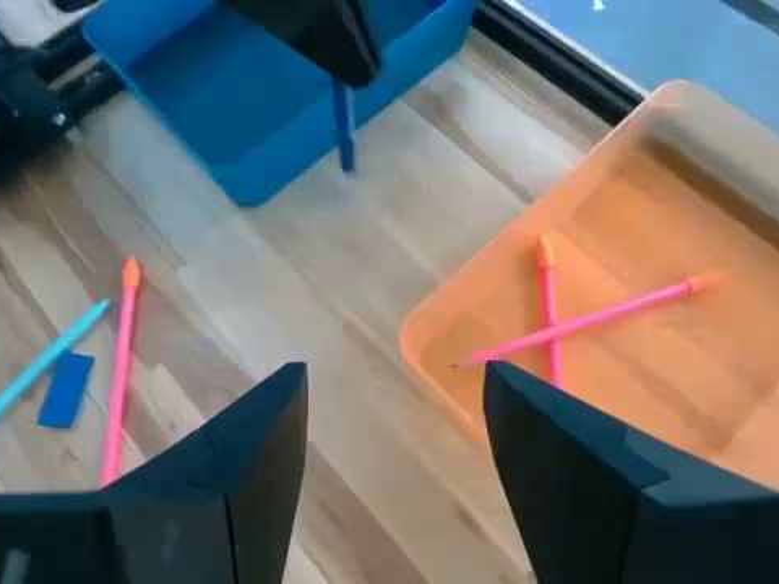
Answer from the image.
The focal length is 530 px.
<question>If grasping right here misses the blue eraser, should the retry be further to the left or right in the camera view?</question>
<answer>Left</answer>
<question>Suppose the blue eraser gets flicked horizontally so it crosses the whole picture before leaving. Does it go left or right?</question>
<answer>Right</answer>
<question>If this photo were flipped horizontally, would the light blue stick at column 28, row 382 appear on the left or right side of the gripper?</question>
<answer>Right</answer>
